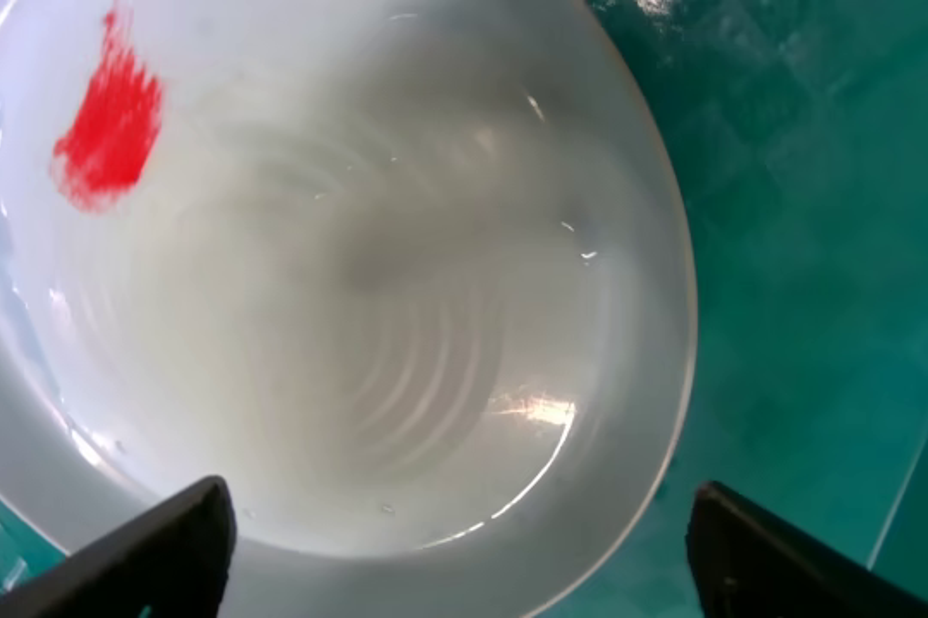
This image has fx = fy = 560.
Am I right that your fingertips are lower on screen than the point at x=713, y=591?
no
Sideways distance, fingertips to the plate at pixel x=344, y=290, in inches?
1.1 inches to the left
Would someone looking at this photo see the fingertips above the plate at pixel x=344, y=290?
no
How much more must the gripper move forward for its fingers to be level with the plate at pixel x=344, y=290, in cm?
5.0 centimeters
